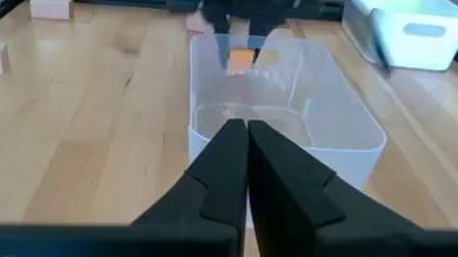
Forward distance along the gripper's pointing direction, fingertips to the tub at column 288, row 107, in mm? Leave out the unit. 336
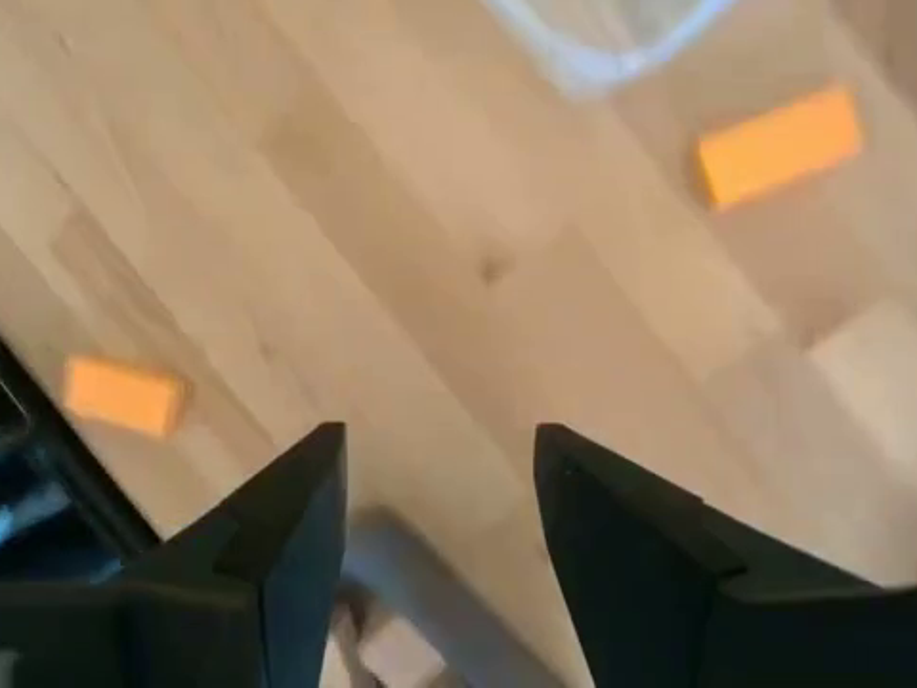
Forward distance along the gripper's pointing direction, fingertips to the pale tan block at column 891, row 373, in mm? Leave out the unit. 155
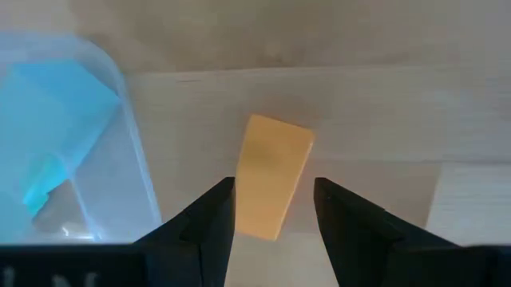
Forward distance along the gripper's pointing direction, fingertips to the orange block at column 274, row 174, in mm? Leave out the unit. 10
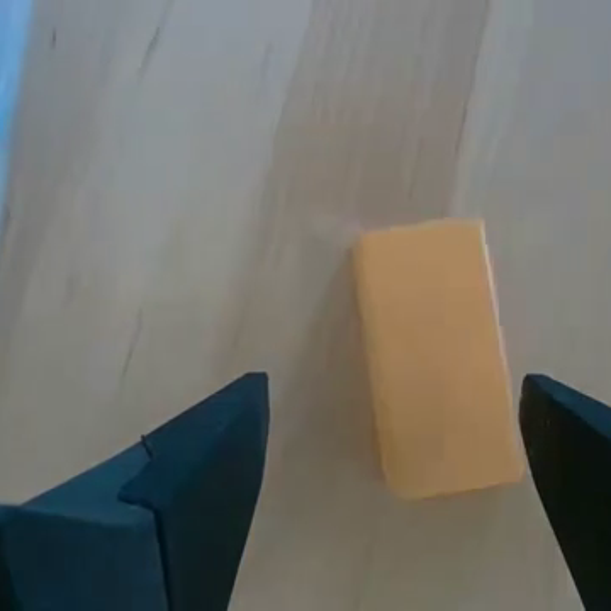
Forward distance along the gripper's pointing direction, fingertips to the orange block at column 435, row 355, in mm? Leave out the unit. 23
